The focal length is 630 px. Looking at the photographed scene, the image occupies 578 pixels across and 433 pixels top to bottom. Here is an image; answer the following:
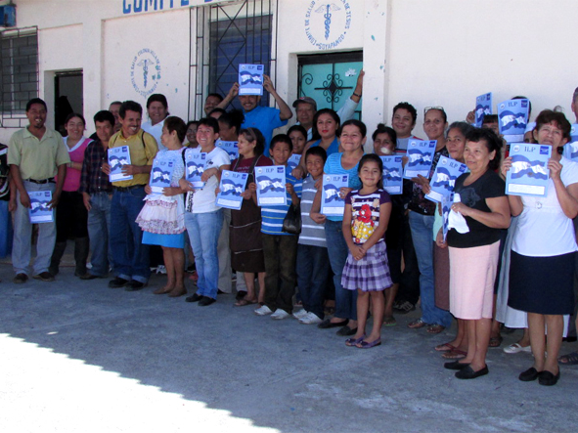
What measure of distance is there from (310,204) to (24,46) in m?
7.22

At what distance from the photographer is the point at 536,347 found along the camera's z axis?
3943 mm

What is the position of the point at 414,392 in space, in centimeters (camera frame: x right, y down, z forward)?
(76, 106, 376)

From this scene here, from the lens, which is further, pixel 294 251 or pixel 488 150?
pixel 294 251

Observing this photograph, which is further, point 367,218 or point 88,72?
point 88,72

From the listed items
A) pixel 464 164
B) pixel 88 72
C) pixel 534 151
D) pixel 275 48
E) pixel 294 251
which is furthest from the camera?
pixel 88 72

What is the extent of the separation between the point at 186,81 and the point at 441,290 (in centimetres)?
495

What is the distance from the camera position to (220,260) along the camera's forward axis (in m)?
6.20

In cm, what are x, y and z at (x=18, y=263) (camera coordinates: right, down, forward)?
(-298, 52, 704)

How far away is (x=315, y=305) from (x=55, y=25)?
678cm

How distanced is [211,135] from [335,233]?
167 cm

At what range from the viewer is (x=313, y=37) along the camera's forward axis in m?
6.98

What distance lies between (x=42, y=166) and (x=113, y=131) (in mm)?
839

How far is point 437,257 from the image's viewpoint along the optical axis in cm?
460

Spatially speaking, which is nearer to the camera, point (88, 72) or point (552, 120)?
point (552, 120)

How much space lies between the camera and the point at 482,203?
386cm

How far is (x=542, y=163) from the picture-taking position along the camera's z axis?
363cm

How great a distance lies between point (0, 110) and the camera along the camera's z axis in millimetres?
10559

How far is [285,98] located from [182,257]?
7.40ft

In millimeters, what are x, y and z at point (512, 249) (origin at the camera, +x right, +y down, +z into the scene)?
(1436, 213, 3957)

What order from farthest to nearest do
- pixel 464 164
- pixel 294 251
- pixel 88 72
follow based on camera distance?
pixel 88 72 > pixel 294 251 > pixel 464 164

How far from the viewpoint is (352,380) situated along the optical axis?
12.9 ft

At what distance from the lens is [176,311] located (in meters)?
5.71
